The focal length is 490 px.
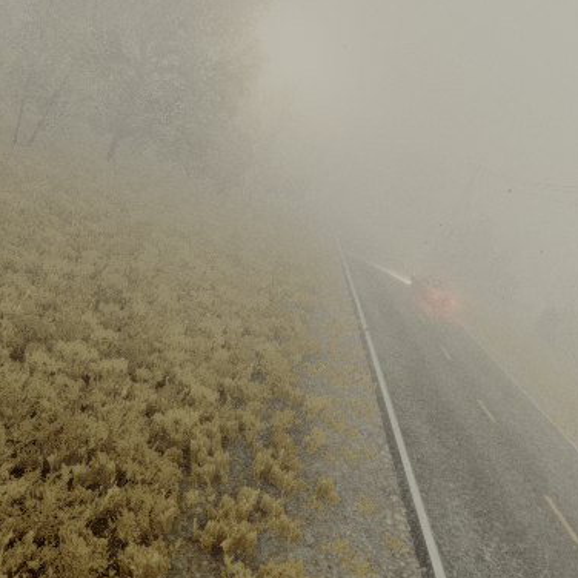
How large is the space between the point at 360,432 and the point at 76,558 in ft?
21.5

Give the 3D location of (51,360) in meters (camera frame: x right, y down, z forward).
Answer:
(-3.65, 1.19, 8.36)

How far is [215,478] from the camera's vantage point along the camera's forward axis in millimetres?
7456

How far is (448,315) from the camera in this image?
28075mm

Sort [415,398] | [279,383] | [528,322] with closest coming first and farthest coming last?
[279,383]
[415,398]
[528,322]

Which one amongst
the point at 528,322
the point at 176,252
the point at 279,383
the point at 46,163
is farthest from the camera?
the point at 528,322

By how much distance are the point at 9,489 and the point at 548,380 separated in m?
22.1

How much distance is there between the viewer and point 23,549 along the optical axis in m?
5.21

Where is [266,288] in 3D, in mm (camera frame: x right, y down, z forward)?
(-652, 62, 17779)

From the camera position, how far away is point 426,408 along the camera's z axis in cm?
1262

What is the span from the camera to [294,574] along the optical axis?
17.8ft

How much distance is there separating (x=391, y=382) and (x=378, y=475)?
16.2ft

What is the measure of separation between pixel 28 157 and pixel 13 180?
175 inches

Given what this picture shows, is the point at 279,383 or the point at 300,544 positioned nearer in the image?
the point at 300,544

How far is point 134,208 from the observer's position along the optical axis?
822 inches

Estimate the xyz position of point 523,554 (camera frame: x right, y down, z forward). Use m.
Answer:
(4.09, 4.65, 7.67)

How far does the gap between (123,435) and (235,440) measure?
2073 mm

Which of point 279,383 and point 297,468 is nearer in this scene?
point 297,468

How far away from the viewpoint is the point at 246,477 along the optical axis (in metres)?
7.66

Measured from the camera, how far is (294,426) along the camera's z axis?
31.7 feet

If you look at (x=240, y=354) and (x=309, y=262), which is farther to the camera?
(x=309, y=262)

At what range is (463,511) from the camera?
8.40 m

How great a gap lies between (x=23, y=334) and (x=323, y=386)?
625cm
